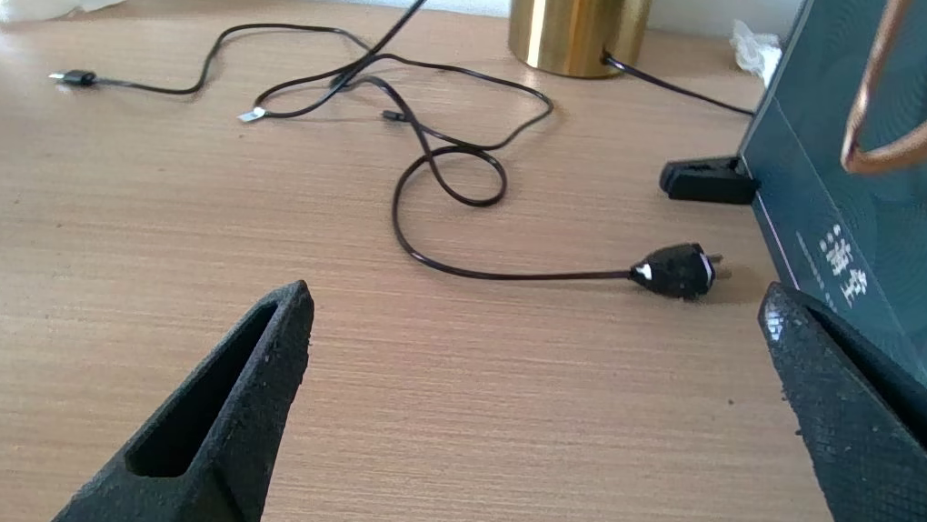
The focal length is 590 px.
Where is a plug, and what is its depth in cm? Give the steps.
Position in the image: (676, 272)
Edge pixels: (667, 246), (688, 299)
Apparent size = √((688 − 667)² + (299 − 246)²) = 57 px
Real size ≈ 3.1 cm
Depth = focal length × real size ÷ apparent size = 590 × 3.1 ÷ 57 = 32.1 cm
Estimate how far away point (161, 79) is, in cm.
44.6
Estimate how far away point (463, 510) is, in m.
0.245
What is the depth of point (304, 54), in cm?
48.6
